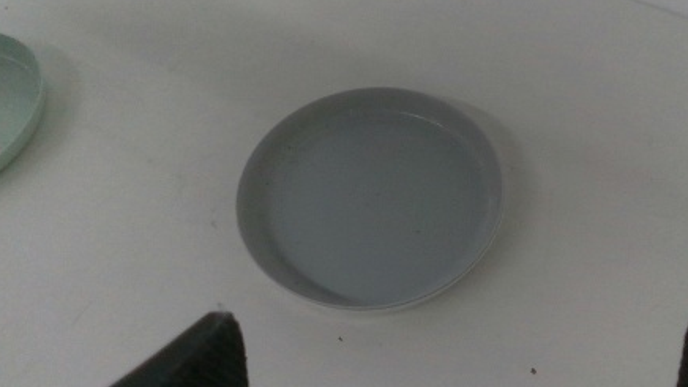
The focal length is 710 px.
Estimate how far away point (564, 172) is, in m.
0.519
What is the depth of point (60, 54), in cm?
62.2
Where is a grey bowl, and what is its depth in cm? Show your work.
Position in the image: (370, 199)
Edge pixels: (237, 199), (501, 199)
Apparent size = 501 - 237 = 264 px
Actual size ≈ 18.4 cm
Distance from the camera = focal length · actual size / apparent size = 710 · 18.4 / 264 = 49.5 cm
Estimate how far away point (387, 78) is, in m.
0.583
